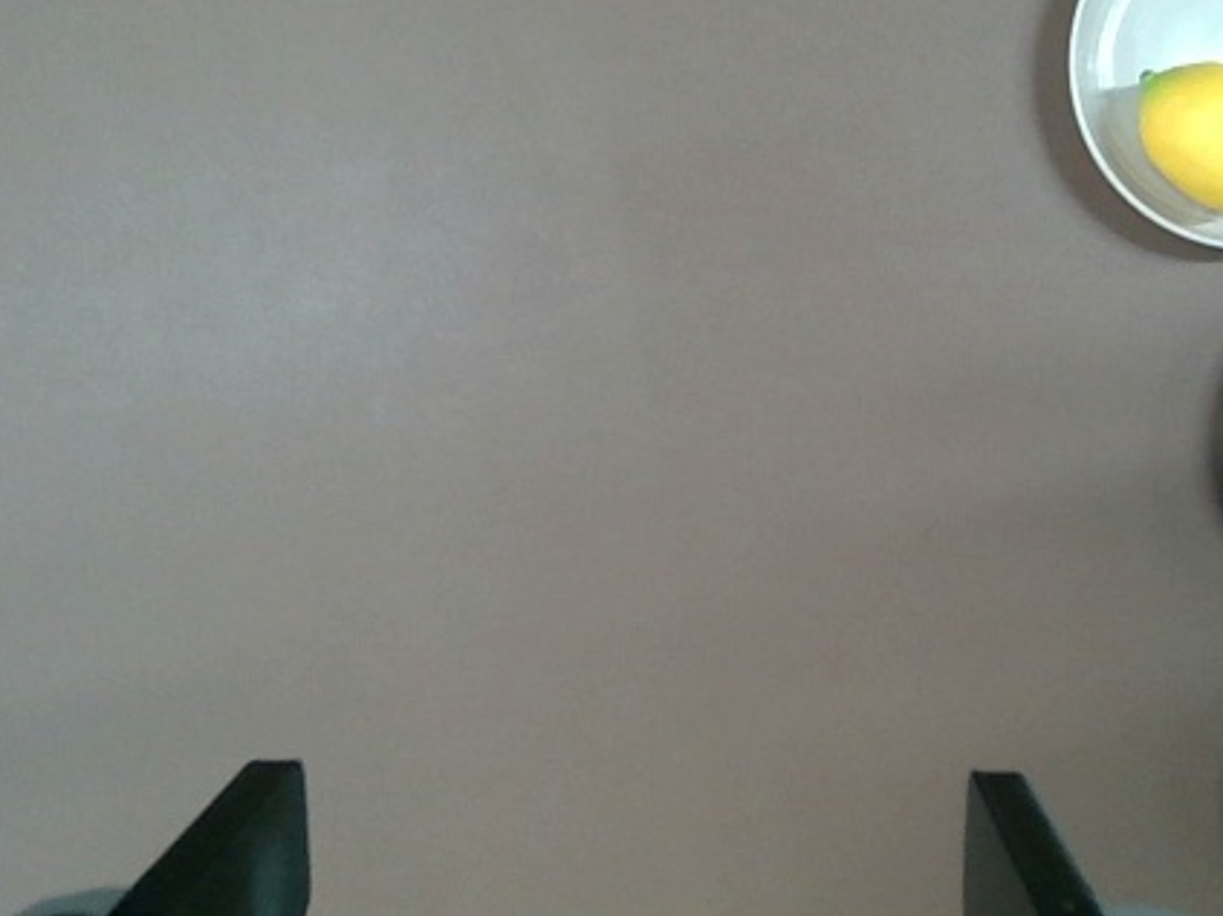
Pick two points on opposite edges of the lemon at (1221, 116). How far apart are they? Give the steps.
Actual size ~ 7.1 cm
Opposite edges: (1221, 65), (1221, 209)
Apparent size = 209 - 65 = 144 px
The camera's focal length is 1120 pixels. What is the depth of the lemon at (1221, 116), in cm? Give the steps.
Depth = focal length * actual size / apparent size = 1120 * 7.1 / 144 = 55.2 cm
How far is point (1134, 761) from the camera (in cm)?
63.5
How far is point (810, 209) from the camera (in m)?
0.606
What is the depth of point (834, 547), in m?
0.623
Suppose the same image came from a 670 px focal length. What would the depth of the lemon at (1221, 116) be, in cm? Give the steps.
Depth = focal length * actual size / apparent size = 670 * 7.1 / 144 = 33.0 cm
